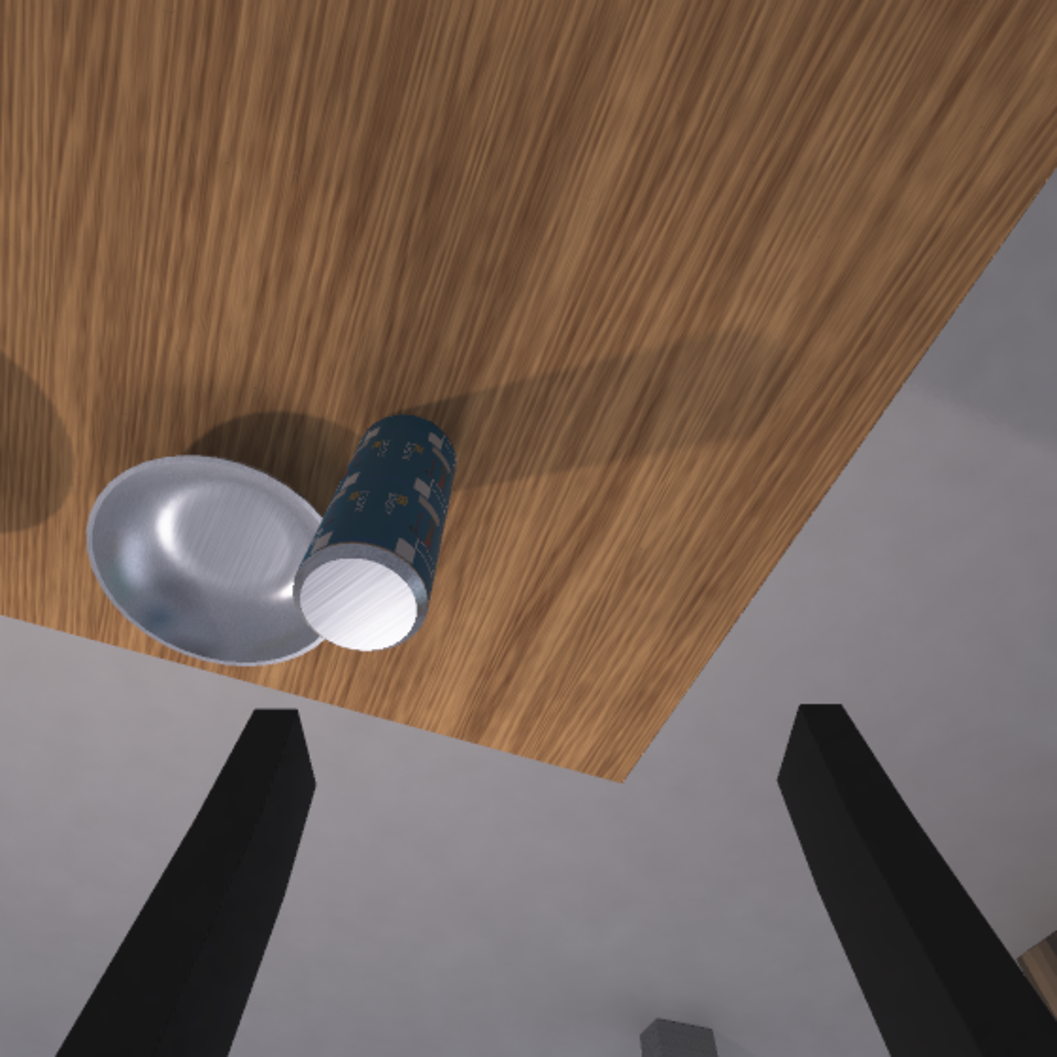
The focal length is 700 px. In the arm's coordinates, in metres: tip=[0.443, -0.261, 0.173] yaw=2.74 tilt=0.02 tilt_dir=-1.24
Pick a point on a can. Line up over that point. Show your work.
Can: pixel (380, 538)
Spot straight below the gripper: (536, 328)
Gap right in the image ≈ -0.060 m
Gap up in the image ≈ -0.046 m
Image right, in the arm's axes = (cos(yaw), sin(yaw)) = (cos(2.74), sin(2.74)) = (-0.920, 0.391)
Image up, in the arm's axes = (-sin(yaw), cos(yaw)) = (-0.391, -0.920)
Move = gap right * image right + gap up * image up = -0.060 * (-0.920, 0.391) + (-0.046) * (-0.391, -0.920) = (0.073, 0.019) m
Goal = tip + move = (0.443, -0.261) + (0.073, 0.019) = (0.516, -0.242) m
Length of the move = sqrt(0.073^2 + 0.019^2) = 0.075 m
Lined up to begin with (within 0.02 m)? 0.075 >= 0.02, so no
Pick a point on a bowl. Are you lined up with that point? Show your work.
Bowl: pixel (206, 557)
Spot straight below the gripper: (536, 328)
Gap right in the image ≈ -0.194 m
Gap up in the image ≈ -0.136 m
Image right, in the arm's axes = (cos(yaw), sin(yaw)) = (cos(2.74), sin(2.74)) = (-0.920, 0.391)
Image up, in the arm's axes = (-sin(yaw), cos(yaw)) = (-0.391, -0.920)
Move = gap right * image right + gap up * image up = -0.194 * (-0.920, 0.391) + (-0.136) * (-0.391, -0.920) = (0.232, 0.049) m
Goal = tip + move = (0.443, -0.261) + (0.232, 0.049) = (0.675, -0.212) m
Length of the move = sqrt(0.232^2 + 0.049^2) = 0.237 m
Lined up (within 0.02 m)? 0.237 >= 0.02, so no
